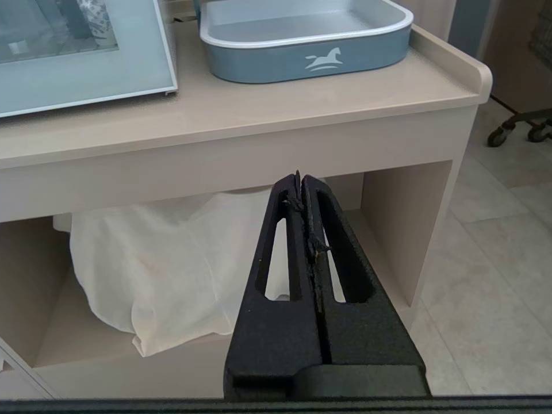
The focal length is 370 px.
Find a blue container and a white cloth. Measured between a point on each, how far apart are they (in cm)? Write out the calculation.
Blue container: at (276, 52), depth ~ 53.5 cm
White cloth: at (161, 252), depth ~ 71.5 cm
Difference in the image plane ~ 37.8 cm
Depth difference = 71.5 - 53.5 = 18.0 cm
Straight-line distance = sqrt(difference in the image plane**2 + depth difference**2) = sqrt(37.8**2 + 18.0**2) = 41.9 cm
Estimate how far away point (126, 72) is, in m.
0.50
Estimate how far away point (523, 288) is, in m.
1.27
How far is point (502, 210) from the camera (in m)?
1.53
